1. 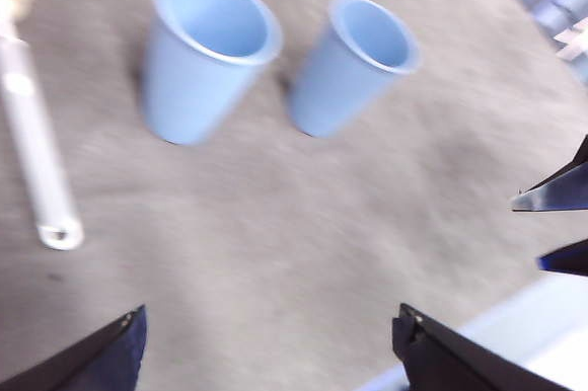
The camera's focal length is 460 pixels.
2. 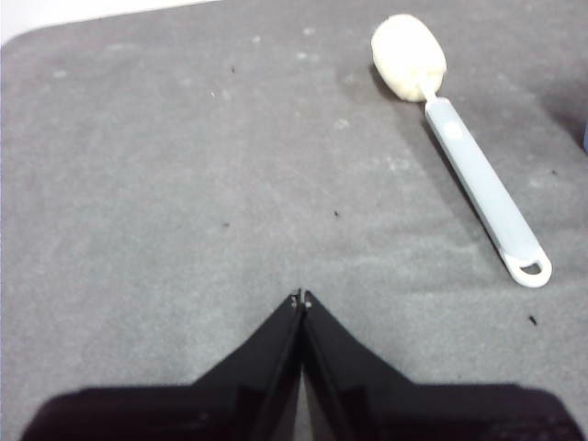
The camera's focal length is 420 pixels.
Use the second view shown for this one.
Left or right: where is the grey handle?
Right
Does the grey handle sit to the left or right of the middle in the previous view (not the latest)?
Left
